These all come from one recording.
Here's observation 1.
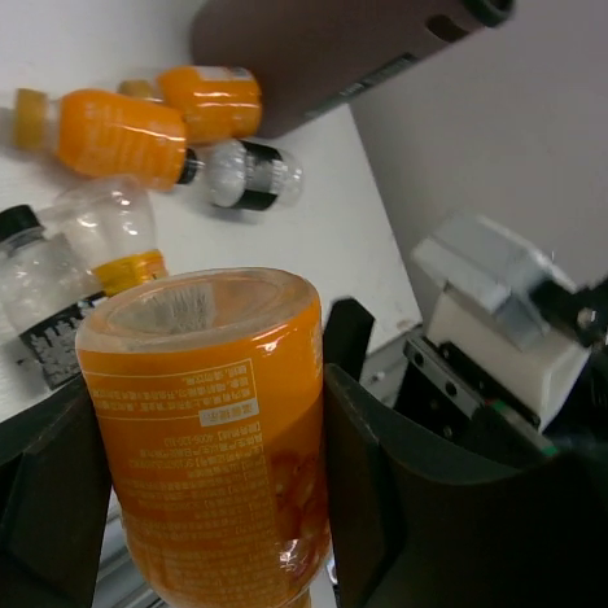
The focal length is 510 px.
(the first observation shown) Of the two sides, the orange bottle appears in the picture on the left.
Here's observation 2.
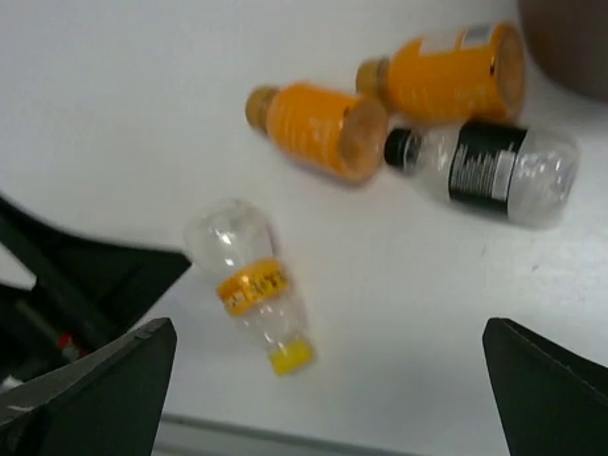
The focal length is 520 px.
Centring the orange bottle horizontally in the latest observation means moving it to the left.
